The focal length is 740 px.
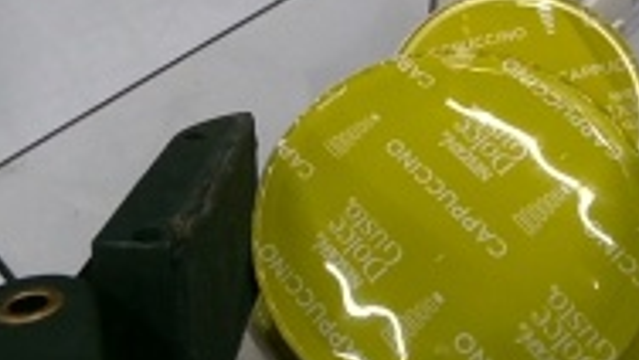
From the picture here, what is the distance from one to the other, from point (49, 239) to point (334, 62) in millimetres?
65

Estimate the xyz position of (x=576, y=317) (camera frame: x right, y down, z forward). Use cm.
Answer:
(2.7, 1.4, 7.5)

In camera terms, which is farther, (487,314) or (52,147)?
(52,147)

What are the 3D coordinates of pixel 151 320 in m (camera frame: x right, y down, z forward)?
(-0.015, 0.013, 0.071)

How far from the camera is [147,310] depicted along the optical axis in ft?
0.233

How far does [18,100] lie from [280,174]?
0.685 feet

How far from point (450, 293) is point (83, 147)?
76mm

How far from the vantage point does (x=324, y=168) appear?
87 mm

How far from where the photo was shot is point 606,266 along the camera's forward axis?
7.7cm

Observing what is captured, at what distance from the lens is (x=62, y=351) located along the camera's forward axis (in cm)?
6.3

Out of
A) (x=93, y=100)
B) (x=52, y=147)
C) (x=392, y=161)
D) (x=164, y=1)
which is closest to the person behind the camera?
(x=392, y=161)

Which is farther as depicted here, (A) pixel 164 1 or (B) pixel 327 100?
(A) pixel 164 1

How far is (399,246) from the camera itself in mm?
81

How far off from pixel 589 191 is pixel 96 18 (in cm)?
25.3

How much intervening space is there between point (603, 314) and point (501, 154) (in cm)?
2.1

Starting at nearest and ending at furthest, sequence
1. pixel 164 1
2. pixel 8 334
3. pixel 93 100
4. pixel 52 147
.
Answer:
pixel 8 334
pixel 52 147
pixel 93 100
pixel 164 1

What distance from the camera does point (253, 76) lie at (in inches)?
5.67

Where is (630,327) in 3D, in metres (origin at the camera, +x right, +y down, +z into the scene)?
(0.032, 0.015, 0.075)

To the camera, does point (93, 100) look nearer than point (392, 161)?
No

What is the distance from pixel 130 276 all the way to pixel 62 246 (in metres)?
0.065

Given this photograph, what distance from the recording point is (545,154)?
3.25 inches

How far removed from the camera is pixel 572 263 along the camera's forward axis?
7.7 centimetres

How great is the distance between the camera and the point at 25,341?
64 mm
